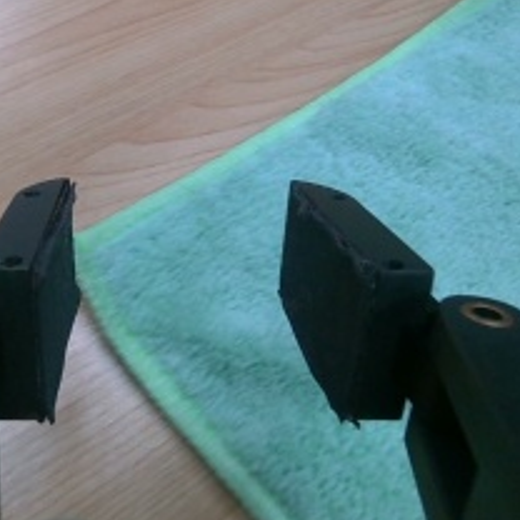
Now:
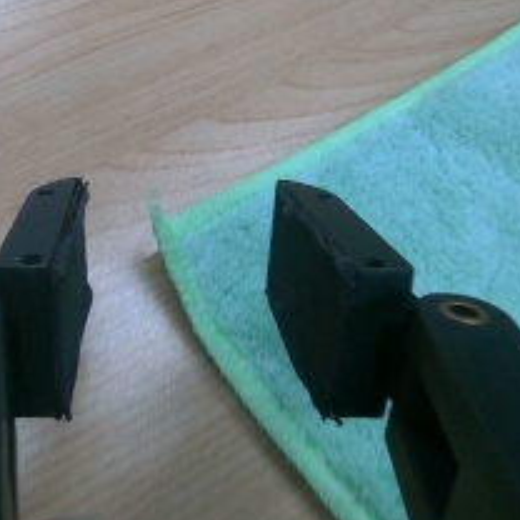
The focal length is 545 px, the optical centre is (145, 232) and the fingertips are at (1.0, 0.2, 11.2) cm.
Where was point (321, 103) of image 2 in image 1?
[228, 120]
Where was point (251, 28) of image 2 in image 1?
[164, 56]
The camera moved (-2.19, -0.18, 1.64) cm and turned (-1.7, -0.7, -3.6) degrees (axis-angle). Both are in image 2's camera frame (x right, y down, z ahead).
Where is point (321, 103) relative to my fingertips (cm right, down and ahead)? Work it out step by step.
Same point in image 1: (228, 120)
Lens distortion: small
With the camera's turn undone = (228, 120) rotated by (1.7, 0.7, 3.6) degrees = (243, 109)
Disparity in x = 243 - 321 = -78 px
Pixels from centre = 243 - 145 = 98 px
Depth = (focal length * move right - pixels from centre * move ahead) / disparity = (545 * (-2.19) - 98 * 1.64) / (-78) = (-1193.55 - 160.72) / (-78) = -1354.27 / (-78) = 17.4 cm
Right of the camera = (x - centre x) * depth / focal length = (321 - 145) * 17.4 / 545 = 5.6 cm
Down from the camera = (y - centre y) * depth / focal length = (103 - 232) * 17.4 / 545 = -4.1 cm
From the fingertips = (right, down, depth) - fingertips = (5.6, -4.1, 17.4) - (1.0, 0.2, 11.2) = (4.6, -4.3, 6.2) cm
If I closed now, would that point be between the fingertips? no
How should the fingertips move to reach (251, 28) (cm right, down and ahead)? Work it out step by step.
Same point in image 1: (164, 56)
Lens distortion: small
With the camera's turn undone = (164, 56) rotated by (1.7, 0.7, 3.6) degrees = (183, 40)
Disparity in x = 183 - 251 = -68 px
Pixels from centre = 183 - 145 = 38 px
Depth = (focal length * move right - pixels from centre * move ahead) / disparity = (545 * (-2.19) - 38 * 1.64) / (-68) = (-1193.55 - 62.32) / (-68) = -1255.87 / (-68) = 18.5 cm
Right of the camera = (x - centre x) * depth / focal length = (251 - 145) * 18.5 / 545 = 3.6 cm
Down from the camera = (y - centre y) * depth / focal length = (28 - 232) * 18.5 / 545 = -6.9 cm
From the fingertips = (right, down, depth) - fingertips = (3.6, -6.9, 18.5) - (1.0, 0.2, 11.2) = (2.6, -7.1, 7.3) cm
If I closed now, would that point be between the fingertips? no
